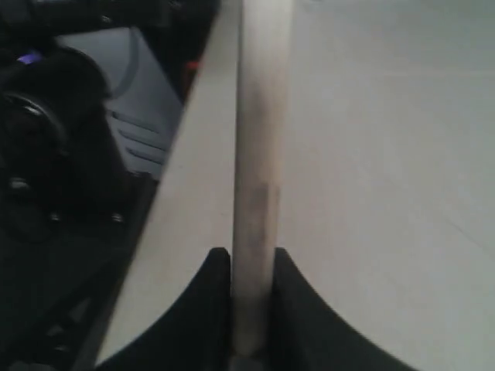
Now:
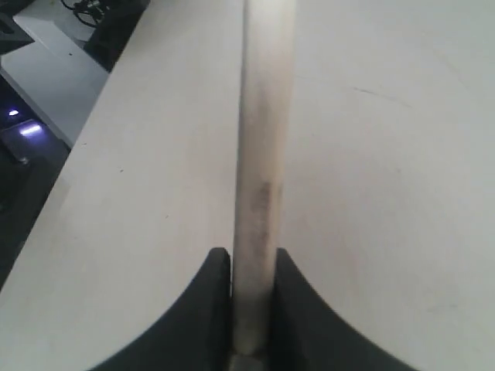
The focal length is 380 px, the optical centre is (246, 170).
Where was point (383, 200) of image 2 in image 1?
[470, 346]
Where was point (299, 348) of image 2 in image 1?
on the gripper
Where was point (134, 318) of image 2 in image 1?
out of view
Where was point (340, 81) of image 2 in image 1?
[432, 205]
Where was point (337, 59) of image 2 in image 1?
[428, 179]
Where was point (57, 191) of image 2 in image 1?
[156, 210]
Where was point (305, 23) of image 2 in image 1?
[396, 123]
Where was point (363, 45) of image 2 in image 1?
[452, 175]
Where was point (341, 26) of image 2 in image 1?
[431, 143]
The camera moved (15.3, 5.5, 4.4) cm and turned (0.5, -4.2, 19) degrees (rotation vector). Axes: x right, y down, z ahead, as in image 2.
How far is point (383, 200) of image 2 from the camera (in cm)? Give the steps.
Same point in image 1: (470, 346)
Lens distortion: small
Corrected for the turn = (470, 346) rotated by (-0.5, 4.2, -19) degrees = (559, 267)
Shift in x = 559 - 383 = 176 px
Pixels from centre = 559 - 246 = 313 px
Depth = (focal length * move right - pixels from centre * move ahead) / shift = (380 * 15.3 - 313 * 4.4) / 176 = (5814 - 1377.2) / 176 = 4436.8 / 176 = 25.2 cm
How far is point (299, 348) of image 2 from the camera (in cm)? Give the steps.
Same point in image 1: it moves with the camera, so can't triangulate
Estimated depth ≈ 6.8 cm
